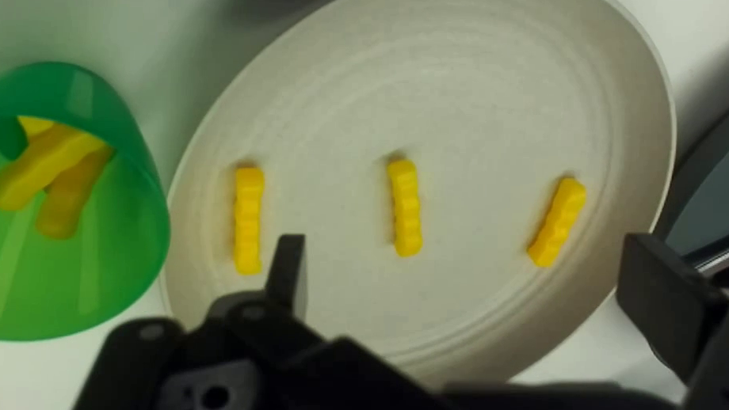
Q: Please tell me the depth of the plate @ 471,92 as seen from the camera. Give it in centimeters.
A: Estimated at 27 centimeters.
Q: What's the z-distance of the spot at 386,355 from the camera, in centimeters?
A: The camera is 34 centimeters from the spot at 386,355.
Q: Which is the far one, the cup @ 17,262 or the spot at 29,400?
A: I'd go with the spot at 29,400.
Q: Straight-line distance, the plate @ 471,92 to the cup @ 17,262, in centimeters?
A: Just about 20 centimeters.
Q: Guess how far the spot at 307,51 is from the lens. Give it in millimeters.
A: 226 millimeters or so.
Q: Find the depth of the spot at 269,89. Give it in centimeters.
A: Roughly 23 centimeters.
